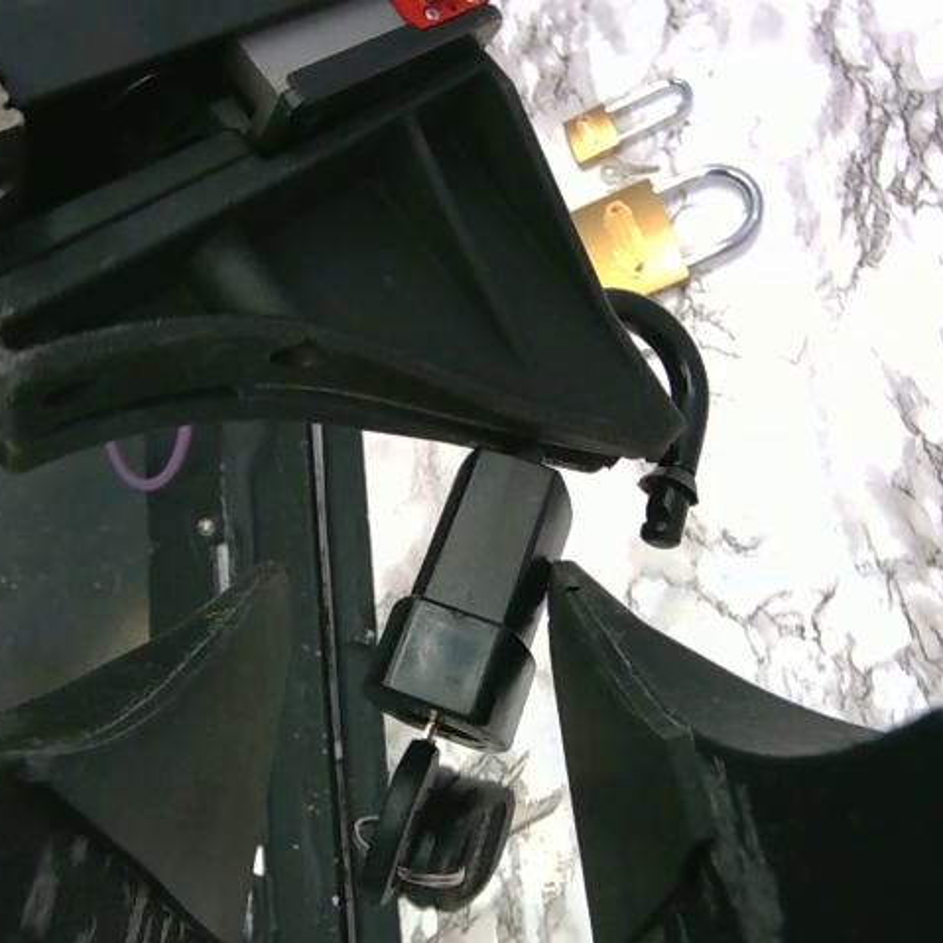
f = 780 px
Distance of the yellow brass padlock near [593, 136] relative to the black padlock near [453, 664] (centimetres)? ~41.3 centimetres
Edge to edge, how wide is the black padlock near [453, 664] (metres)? ~0.023 metres
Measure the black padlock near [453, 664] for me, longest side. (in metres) ~0.048 metres
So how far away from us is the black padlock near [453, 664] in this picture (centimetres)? ~12.6 centimetres
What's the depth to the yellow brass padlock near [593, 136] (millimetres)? ~456 millimetres
